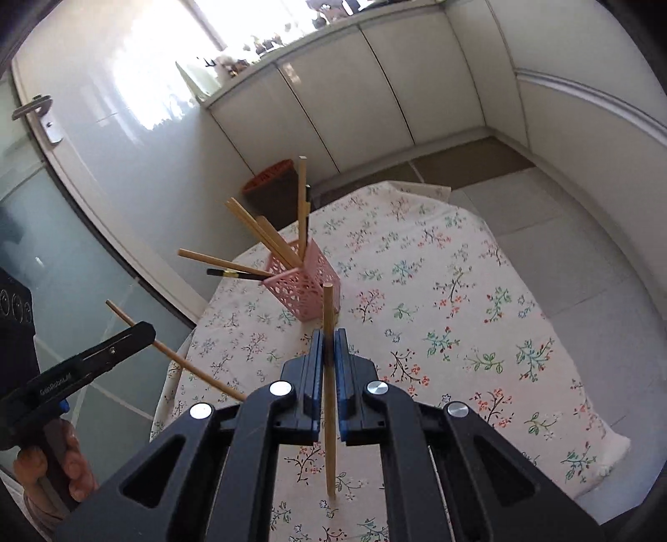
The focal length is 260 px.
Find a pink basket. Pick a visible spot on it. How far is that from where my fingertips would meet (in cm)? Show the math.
Where the fingertips would meet: pixel (331, 346), depth ≈ 12.9 cm
Pink basket: pixel (297, 288), depth ≈ 34.0 cm
Forward = object depth − fingertip depth = 34.0 − 12.9 = 21.1 cm
Right of the fingertips ≈ -4.3 cm
Down from the fingertips ≈ -1.9 cm
Total distance = √(forward² + right² + down²) = √(21.1² + (-4.3)² + (-1.9)²) = 21.6 cm
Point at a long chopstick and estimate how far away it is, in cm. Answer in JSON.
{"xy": [327, 305], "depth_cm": 11.6}
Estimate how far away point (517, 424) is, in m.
0.16
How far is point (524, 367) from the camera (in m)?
0.19
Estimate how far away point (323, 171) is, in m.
1.22
